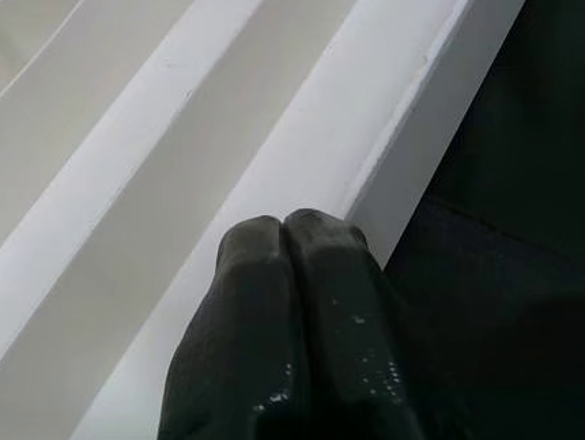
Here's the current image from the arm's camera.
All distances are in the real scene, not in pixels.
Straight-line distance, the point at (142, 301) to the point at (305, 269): 5.9 cm.
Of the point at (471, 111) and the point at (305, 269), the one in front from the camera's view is the point at (305, 269).
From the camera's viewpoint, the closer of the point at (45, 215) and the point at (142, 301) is the point at (142, 301).
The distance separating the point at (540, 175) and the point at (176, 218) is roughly 7.6 cm.
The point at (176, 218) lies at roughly 12.0 cm from the camera.
